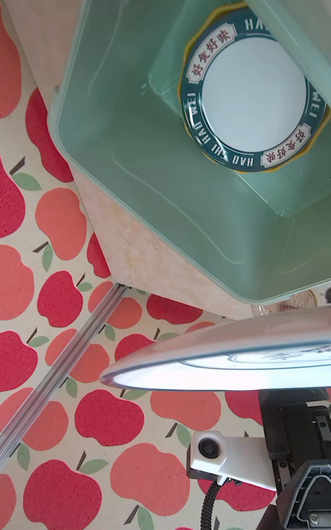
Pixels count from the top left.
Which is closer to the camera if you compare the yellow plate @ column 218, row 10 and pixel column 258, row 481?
Pixel column 258, row 481, by the look of it.

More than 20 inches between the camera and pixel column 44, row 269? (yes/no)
Yes.

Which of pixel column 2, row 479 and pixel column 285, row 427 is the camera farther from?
That would be pixel column 2, row 479.

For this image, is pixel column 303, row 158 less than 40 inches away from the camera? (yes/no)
Yes.

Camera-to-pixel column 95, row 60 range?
About 13.3 inches.

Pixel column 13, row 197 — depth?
The depth is 24.4 inches.

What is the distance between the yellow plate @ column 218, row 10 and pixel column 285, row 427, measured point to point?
The distance is about 18.1 inches.

